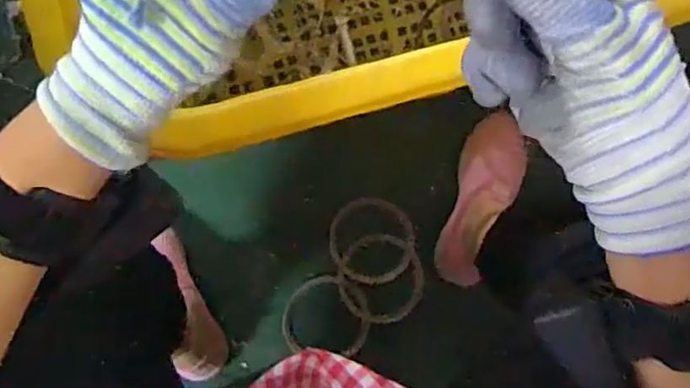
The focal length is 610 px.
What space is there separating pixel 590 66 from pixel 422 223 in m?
0.58

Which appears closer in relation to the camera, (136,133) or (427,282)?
(136,133)

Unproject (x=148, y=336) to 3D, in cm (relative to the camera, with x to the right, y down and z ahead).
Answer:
(-17.8, 13.0, 54.9)

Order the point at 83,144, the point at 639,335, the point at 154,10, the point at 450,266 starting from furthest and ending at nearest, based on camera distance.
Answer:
the point at 450,266 > the point at 639,335 > the point at 83,144 > the point at 154,10

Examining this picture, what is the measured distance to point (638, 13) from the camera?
244 mm

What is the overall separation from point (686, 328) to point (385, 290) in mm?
545

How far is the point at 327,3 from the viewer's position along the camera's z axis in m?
0.79

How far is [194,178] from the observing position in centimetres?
75.2

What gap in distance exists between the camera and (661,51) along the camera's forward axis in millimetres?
242

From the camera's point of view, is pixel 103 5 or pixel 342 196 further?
pixel 342 196

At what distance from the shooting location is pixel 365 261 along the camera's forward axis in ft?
2.65

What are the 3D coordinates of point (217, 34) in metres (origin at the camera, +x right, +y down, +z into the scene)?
(-0.048, -0.059, 0.225)

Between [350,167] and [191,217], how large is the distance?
0.21 meters

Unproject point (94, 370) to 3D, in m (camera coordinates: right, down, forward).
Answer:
(-0.206, 0.145, 0.496)

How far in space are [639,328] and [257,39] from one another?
0.57 m

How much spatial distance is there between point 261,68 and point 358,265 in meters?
0.28

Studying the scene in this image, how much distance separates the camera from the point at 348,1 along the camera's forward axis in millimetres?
796

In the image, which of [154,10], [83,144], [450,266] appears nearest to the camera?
[154,10]

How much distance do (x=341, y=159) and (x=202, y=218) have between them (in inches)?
7.65

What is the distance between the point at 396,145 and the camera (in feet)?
2.64

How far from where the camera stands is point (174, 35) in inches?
8.77

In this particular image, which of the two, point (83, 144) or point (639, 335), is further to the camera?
point (639, 335)

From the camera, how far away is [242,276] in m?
0.78
